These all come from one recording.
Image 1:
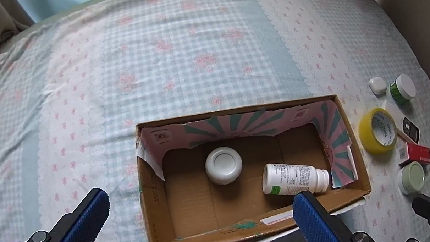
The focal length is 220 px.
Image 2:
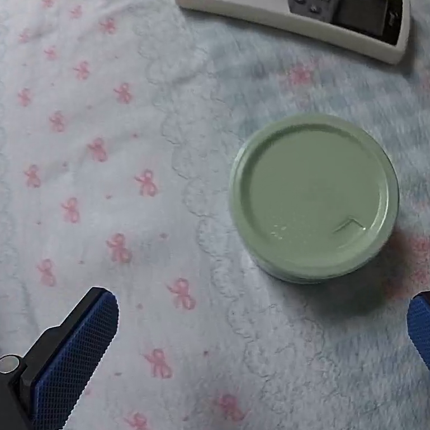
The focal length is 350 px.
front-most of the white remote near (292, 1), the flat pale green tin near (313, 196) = flat pale green tin
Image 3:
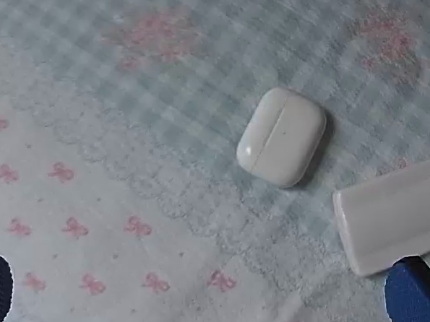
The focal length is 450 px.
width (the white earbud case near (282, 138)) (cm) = 4.5
